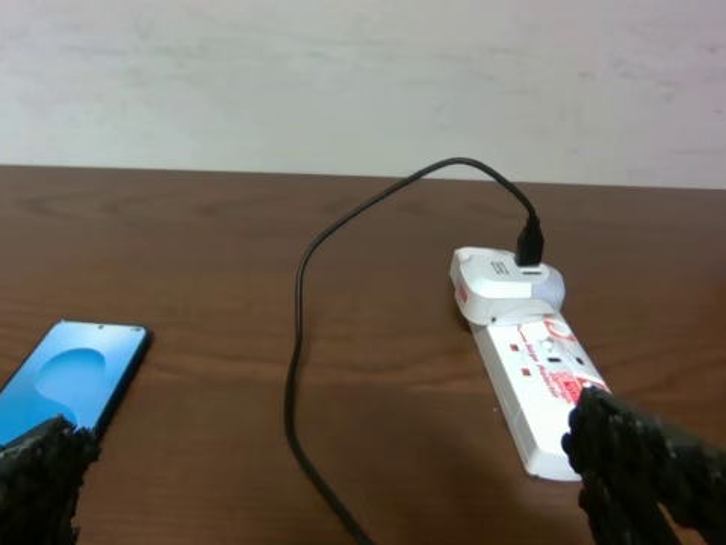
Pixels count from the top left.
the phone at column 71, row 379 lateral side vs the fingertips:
left
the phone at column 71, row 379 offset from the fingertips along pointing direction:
19.0 centimetres
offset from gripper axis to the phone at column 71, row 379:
left 15.6 centimetres, down 12.8 centimetres
